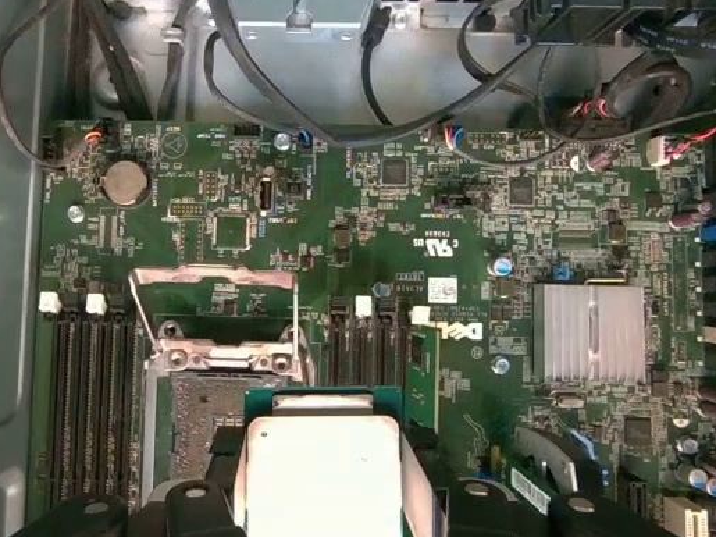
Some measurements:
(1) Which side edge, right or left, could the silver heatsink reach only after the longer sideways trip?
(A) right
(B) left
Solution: B
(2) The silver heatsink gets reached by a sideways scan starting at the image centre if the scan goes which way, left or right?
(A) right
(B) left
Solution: A
